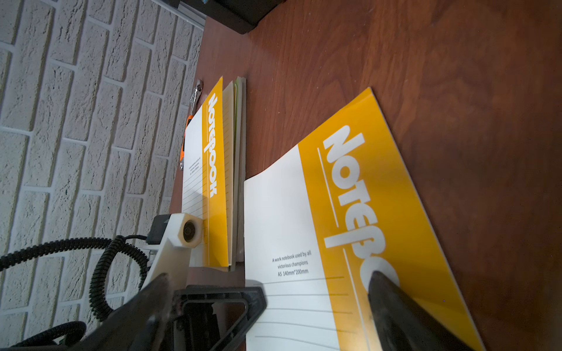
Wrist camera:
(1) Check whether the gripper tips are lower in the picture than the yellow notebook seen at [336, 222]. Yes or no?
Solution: Yes
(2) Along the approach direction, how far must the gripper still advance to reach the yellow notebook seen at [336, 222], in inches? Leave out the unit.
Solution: 1.3
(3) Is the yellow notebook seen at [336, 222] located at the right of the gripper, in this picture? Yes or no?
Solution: Yes
